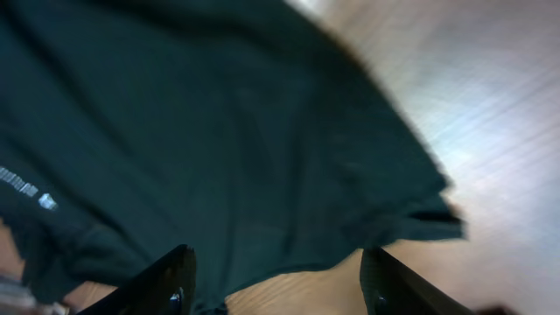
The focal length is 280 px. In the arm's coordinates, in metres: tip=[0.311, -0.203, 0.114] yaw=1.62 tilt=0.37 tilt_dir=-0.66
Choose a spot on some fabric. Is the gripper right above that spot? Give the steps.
Fabric: pixel (203, 132)
Going straight down, the gripper lands at: (323, 94)
Gap right in the image ≈ -0.092 m
Gap up in the image ≈ -0.046 m
Image right, in the arm's axes = (cos(yaw), sin(yaw)) = (cos(1.62), sin(1.62)) = (-0.049, 0.999)
Image up, in the arm's axes = (-sin(yaw), cos(yaw)) = (-0.999, -0.049)
Move = gap right × image right + gap up × image up = -0.092 × (-0.049, 0.999) + (-0.046) × (-0.999, -0.049) = (0.050, -0.090) m
New position = tip + move = (0.311, -0.203) + (0.050, -0.090) = (0.361, -0.293) m
Distance to move = √(0.050² + (-0.090)²) = 0.103 m
Lined up (within 0.02 m)? 0.103 ≥ 0.02, so no
